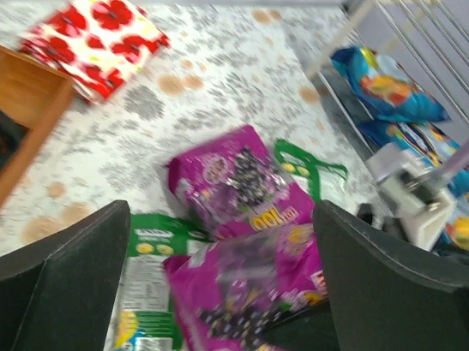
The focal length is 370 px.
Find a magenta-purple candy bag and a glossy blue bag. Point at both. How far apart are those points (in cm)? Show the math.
Magenta-purple candy bag: pixel (225, 182), depth ≈ 46.1 cm
Glossy blue bag: pixel (385, 88), depth ≈ 62.0 cm
Difference across the image ≈ 30.6 cm
Depth difference = 62.0 - 46.1 = 15.9 cm
Distance = sqrt(difference across the image^2 + depth difference^2) = sqrt(30.6^2 + 15.9^2) = 34.5 cm
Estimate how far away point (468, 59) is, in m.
0.716
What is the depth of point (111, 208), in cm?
13.1
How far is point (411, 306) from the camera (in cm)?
7.1
